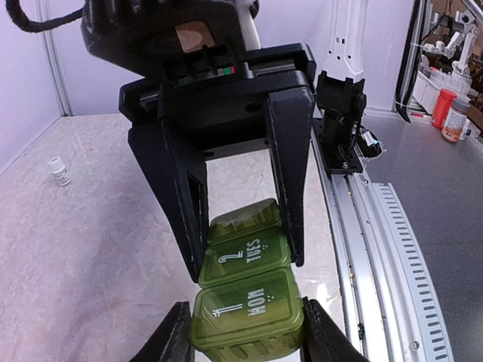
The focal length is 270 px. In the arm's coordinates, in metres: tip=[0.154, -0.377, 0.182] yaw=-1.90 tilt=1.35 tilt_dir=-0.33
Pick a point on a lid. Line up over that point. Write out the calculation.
Lid: at (257, 253)
Spot straight below the gripper: (245, 313)
Gap right in the picture ≈ 0.005 m
Gap up in the picture ≈ 0.025 m
Picture right, in the arm's axes = (cos(yaw), sin(yaw)) = (cos(-1.90), sin(-1.90)) = (-0.323, -0.946)
Picture up, in the arm's axes = (-sin(yaw), cos(yaw)) = (0.946, -0.323)
Move = gap right × picture right + gap up × picture up = 0.005 × (-0.323, -0.946) + 0.025 × (0.946, -0.323) = (0.022, -0.013) m
New position = tip + move = (0.154, -0.377) + (0.022, -0.013) = (0.176, -0.390) m
Distance to move = √(0.022² + (-0.013)²) = 0.026 m
Lined up before moving (within 0.02 m)? 0.026 ≥ 0.02, so no
